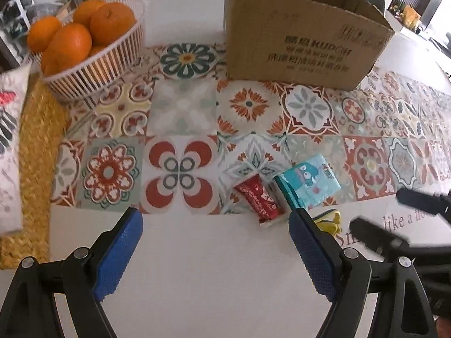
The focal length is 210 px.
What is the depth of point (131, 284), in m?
0.190
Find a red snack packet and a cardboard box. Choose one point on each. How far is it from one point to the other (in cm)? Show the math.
Red snack packet: pixel (253, 189), depth ≈ 22.1 cm
Cardboard box: pixel (293, 26), depth ≈ 20.7 cm
Gap across the image ≈ 19.8 cm
Depth gap = 22.1 - 20.7 = 1.4 cm
Total distance = sqrt(gap across the image^2 + depth gap^2) = sqrt(19.8^2 + 1.4^2) = 19.8 cm
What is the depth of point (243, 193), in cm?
22.6
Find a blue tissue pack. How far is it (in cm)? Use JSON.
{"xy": [310, 181], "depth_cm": 21.6}
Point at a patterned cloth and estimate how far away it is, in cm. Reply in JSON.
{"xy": [180, 133], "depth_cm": 26.7}
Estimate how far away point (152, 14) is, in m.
0.396
